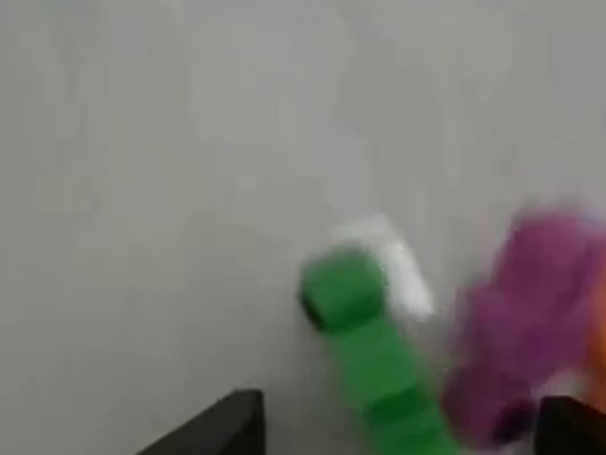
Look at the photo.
- Please report the distance between the lens and the spot at pixel (248, 19). Give it in inches. A rough figure will do.
- 5 in
- What's the depth of the spot at pixel (337, 440) in this frame in inches? A rough figure will do.
- 4 in
- Camera distance of the green trinket at (373, 366) in inches? A rough figure will do.
- 4 in
- Could you work out the distance between the spot at pixel (53, 60) and the spot at pixel (355, 229) in inches? A rough figure will do.
- 2 in
- what is distance of the spot at pixel (53, 60) to the camera
Give it in inches. A rough figure will do.
- 5 in
- What depth does the camera see the spot at pixel (248, 392) at in inches? A rough figure will do.
- 4 in
